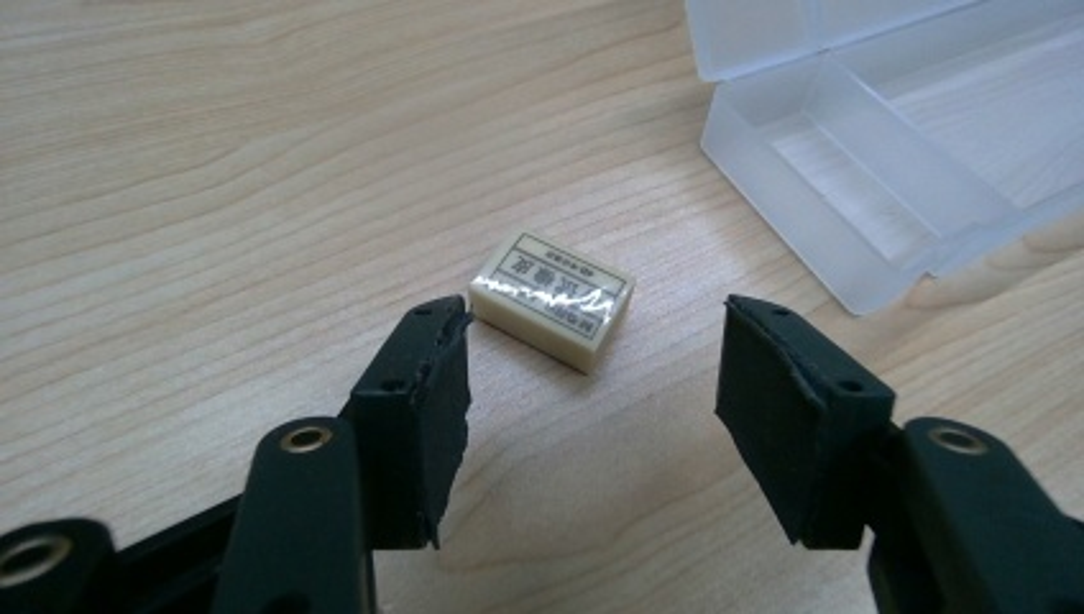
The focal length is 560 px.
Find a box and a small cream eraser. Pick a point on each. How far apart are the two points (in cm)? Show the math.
Box: at (893, 134), depth ≈ 15.4 cm
Small cream eraser: at (548, 292), depth ≈ 12.4 cm
Offset across the image ≈ 10.7 cm
Depth offset = 15.4 - 12.4 = 3.0 cm
Distance = sqrt(offset across the image^2 + depth offset^2) = sqrt(10.7^2 + 3.0^2) = 11.1 cm
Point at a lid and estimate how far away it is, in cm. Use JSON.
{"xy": [755, 34], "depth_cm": 15.5}
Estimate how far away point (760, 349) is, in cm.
8.2
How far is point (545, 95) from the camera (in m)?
0.178
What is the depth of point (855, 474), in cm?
6.9
